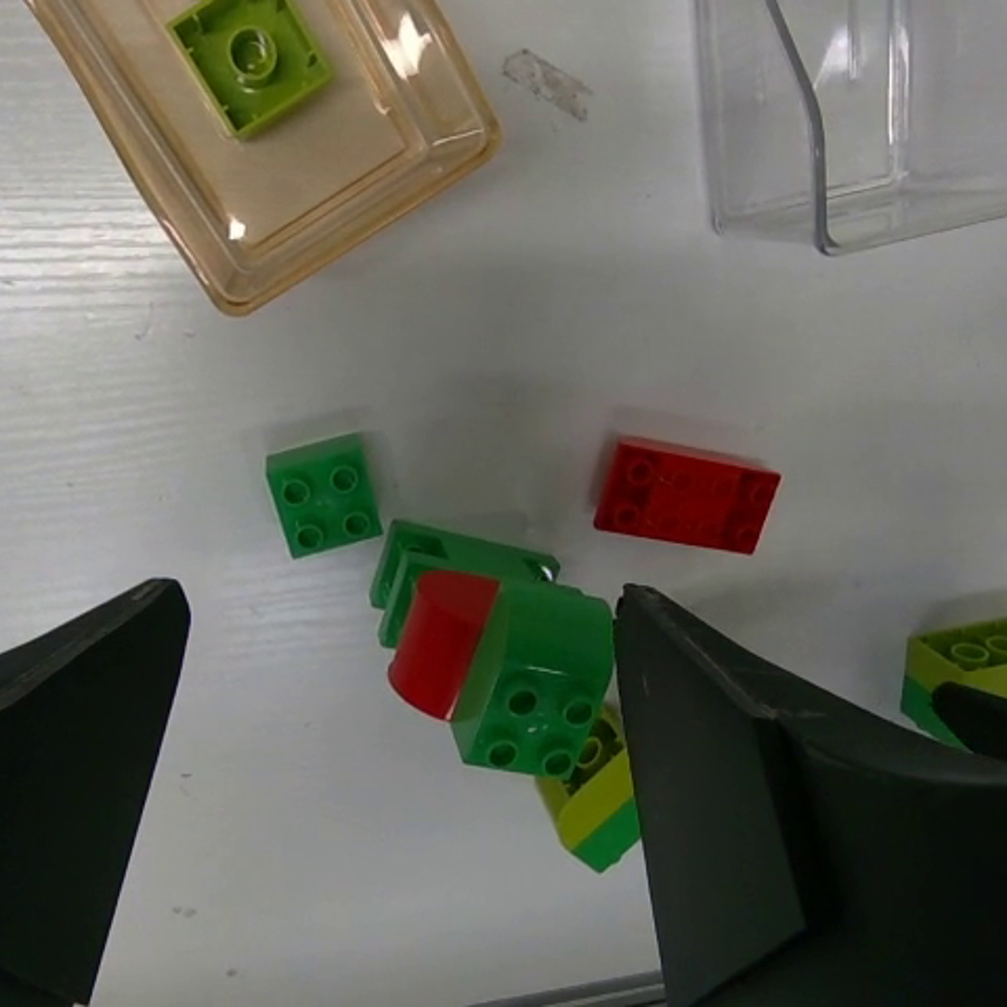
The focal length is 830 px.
The green brick seen at (319, 481) less wide than 2in? (Y/N)
Y

Let me know the depth of the green brick seen at (319, 481). Round it.
10in

